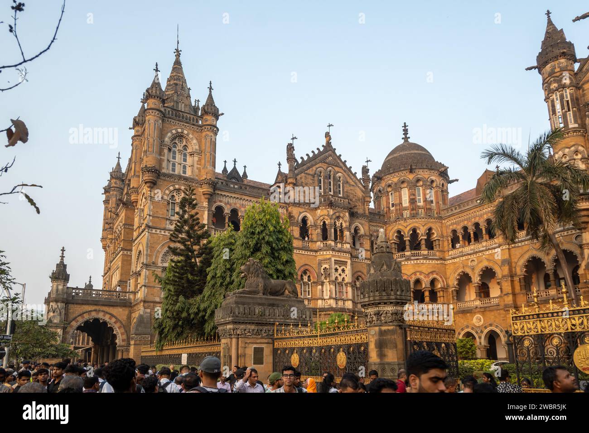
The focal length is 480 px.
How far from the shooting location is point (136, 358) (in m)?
30.7

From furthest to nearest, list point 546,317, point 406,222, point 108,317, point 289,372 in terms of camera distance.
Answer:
point 406,222
point 108,317
point 546,317
point 289,372

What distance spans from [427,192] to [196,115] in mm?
20188

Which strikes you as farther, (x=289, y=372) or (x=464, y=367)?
(x=464, y=367)

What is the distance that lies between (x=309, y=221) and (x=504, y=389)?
34249mm

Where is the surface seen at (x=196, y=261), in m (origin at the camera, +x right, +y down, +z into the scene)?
(-5.94, 2.73, 29.03)

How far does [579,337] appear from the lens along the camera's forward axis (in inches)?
303

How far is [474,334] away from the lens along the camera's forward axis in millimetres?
34406

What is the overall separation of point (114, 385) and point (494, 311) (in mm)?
33107

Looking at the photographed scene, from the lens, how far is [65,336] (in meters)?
32.2

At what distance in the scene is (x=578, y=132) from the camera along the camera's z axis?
29047 mm

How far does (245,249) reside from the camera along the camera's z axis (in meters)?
25.9

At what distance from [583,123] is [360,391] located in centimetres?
2991

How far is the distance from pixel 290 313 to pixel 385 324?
5.05 m

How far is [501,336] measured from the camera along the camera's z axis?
32094mm

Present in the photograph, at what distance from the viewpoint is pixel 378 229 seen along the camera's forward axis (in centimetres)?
4331

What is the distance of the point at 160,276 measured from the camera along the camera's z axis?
32.4 meters

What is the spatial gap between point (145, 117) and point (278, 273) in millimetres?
17911

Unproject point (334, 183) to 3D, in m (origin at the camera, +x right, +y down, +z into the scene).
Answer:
(3.56, -2.96, 42.56)

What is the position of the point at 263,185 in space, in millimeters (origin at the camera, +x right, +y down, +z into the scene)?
(-2968, -2968, 46531)

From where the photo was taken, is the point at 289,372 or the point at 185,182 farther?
the point at 185,182

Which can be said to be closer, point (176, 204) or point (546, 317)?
point (546, 317)

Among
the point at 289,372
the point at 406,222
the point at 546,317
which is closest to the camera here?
the point at 289,372
